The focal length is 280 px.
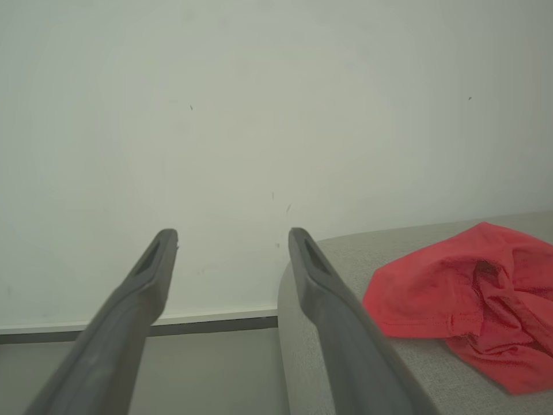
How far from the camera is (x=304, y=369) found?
340mm

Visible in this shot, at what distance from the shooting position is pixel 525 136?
2.029ft

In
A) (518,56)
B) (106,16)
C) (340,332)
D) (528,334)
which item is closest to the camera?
(340,332)

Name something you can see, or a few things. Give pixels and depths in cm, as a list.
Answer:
- shirt [478, 299]: 25.8 cm

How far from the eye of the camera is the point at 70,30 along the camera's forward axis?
476mm

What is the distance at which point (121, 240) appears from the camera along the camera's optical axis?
639 mm

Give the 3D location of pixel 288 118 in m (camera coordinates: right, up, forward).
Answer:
(0.023, 0.180, 0.573)

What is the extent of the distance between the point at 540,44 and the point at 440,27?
19.9 cm

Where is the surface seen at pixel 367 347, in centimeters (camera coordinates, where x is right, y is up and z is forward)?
(2.1, -3.2, 6.8)

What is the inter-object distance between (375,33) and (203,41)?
0.318 meters

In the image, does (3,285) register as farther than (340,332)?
Yes

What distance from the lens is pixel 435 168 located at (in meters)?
0.632

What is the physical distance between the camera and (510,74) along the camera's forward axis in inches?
22.54

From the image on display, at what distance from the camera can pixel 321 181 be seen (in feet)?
2.050

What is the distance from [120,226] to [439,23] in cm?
77.2

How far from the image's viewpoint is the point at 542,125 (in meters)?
0.612

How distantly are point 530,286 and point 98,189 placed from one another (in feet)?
2.343

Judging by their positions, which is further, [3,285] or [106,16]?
[3,285]
